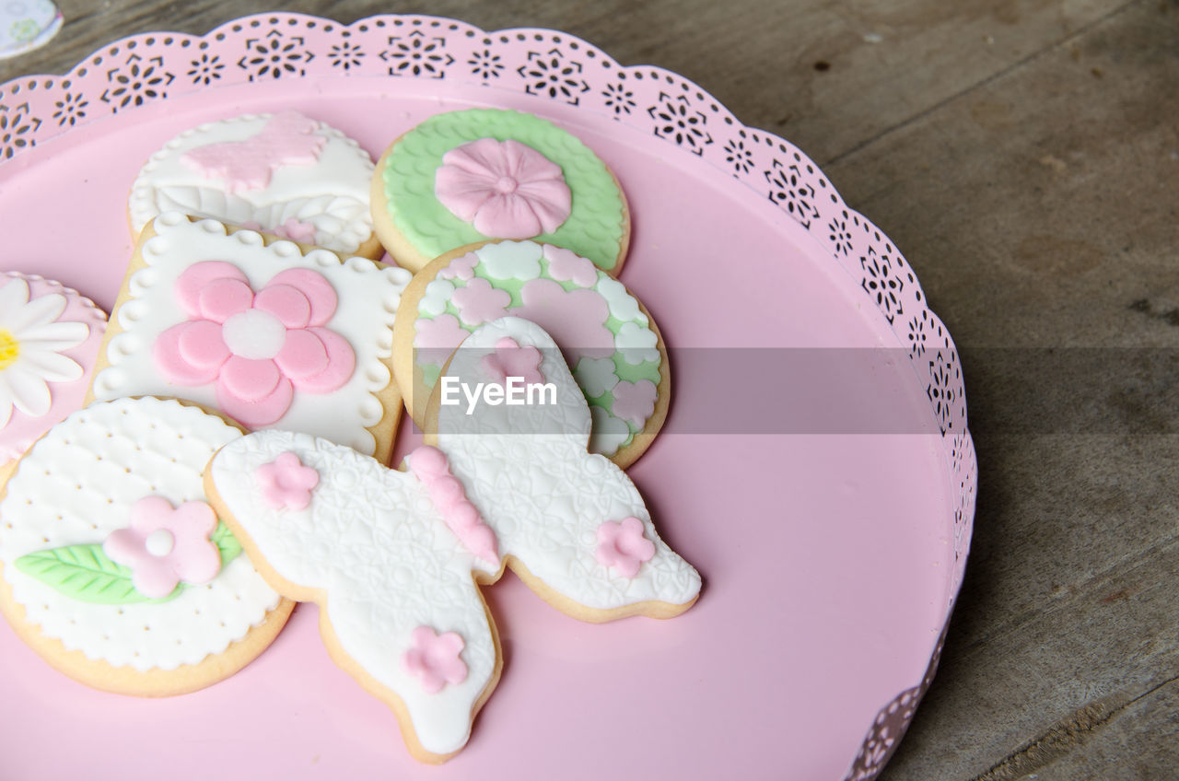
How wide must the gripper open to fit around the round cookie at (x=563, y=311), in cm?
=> About 6.9cm.
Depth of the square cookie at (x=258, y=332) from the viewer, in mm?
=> About 385mm.
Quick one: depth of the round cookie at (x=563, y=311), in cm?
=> About 40.0cm.
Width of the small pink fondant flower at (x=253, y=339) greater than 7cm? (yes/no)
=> No.
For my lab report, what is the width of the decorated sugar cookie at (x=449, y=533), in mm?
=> About 87mm.
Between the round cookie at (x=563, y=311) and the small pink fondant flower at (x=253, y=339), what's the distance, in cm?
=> About 7.6cm.
